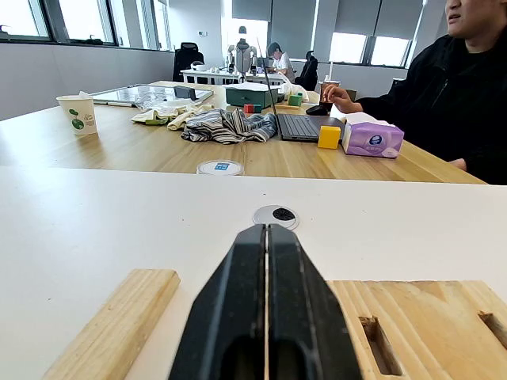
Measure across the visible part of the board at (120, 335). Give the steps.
Real span ≈ 3.9 cm
Edge pixels: (95, 314), (138, 351)
Span in the image = √((138 − 95)² + (351 − 314)²) = 57 px
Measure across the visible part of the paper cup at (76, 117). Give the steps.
Real span ≈ 8.3 cm
Edge pixels: (74, 96), (79, 134)
Span in the image = √((79 − 74)² + (134 − 96)²) = 38 px
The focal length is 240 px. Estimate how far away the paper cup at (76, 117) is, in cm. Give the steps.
Depth = focal length × real span ÷ span in the image = 240 × 8.3 ÷ 38 = 52.4 cm
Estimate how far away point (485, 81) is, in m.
0.731
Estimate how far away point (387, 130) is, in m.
0.533
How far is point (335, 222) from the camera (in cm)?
29.9
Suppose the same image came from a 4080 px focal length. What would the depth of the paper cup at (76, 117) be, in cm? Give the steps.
Depth = focal length × real span ÷ span in the image = 4080 × 8.3 ÷ 38 = 891.2 cm
